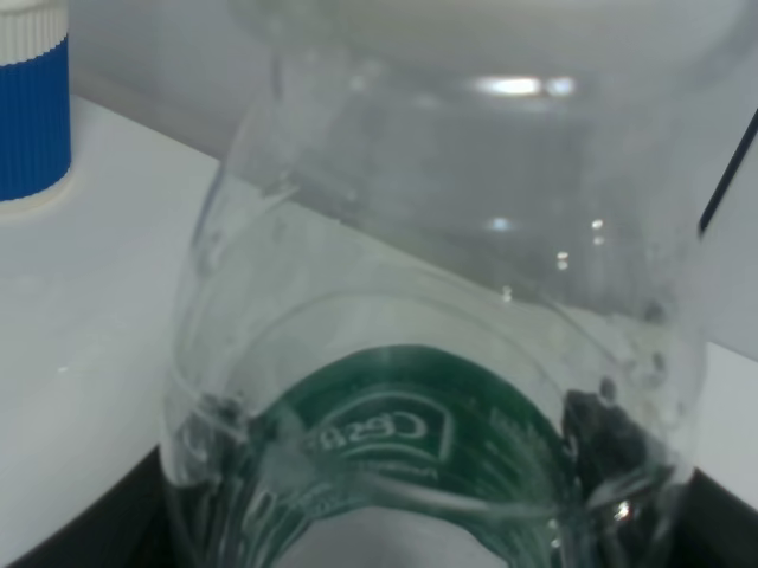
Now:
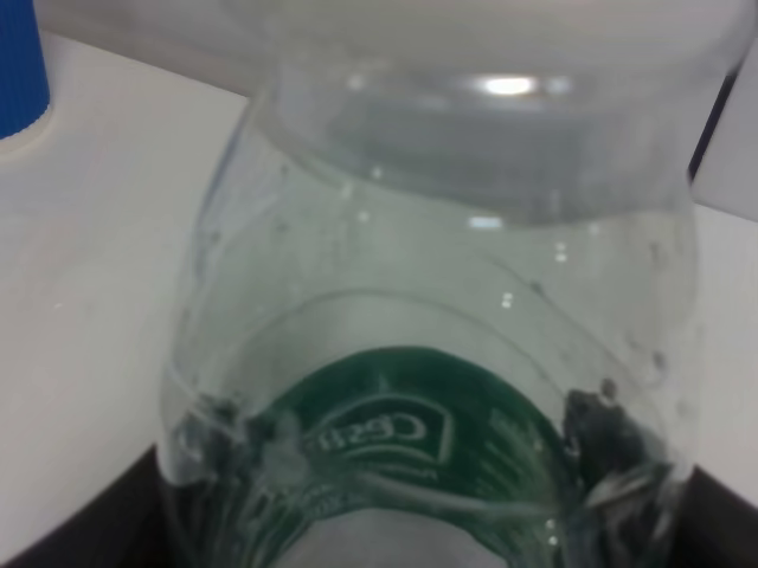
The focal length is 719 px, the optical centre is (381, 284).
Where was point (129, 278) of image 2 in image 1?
[133, 348]
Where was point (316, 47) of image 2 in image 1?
[329, 140]
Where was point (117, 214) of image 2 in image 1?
[127, 283]
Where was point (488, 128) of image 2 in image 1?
[482, 232]
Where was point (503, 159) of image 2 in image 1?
[494, 262]
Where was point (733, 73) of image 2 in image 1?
[712, 212]
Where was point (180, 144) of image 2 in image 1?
[192, 218]
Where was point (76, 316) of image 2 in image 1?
[79, 382]
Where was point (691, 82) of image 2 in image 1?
[672, 213]
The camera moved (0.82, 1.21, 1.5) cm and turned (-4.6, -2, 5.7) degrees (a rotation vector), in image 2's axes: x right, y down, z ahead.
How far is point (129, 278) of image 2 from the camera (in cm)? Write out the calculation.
Match in image 1: (133, 348)
Lens distortion: small
Without the rotation = (133, 348) rotated by (4.6, 2, -5.7) degrees = (167, 312)
Parallax in x = 167 − 129 = 38 px
Pixels from centre = 167 − 381 = -214 px
Depth = (focal length × move right − pixels from centre × move ahead) / parallax = (719 × 0.82 − (-214) × 1.5) / 38 = (589.58 − (-321)) / 38 = 910.58 / 38 = 24.0 cm
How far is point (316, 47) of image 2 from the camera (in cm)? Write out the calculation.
Match in image 1: (329, 140)
Lens distortion: small
Without the rotation = (329, 140) rotated by (4.6, 2, -5.7) degrees = (336, 84)
Parallax in y = 84 − 47 = 37 px
Pixels from centre = 84 − 284 = -200 px
Depth = (focal length × move down − pixels from centre × move ahead) / parallax = (719 × 1.21 − (-200) × 1.5) / 37 = (869.99 − (-300)) / 37 = 1169.99 / 37 = 31.6 cm
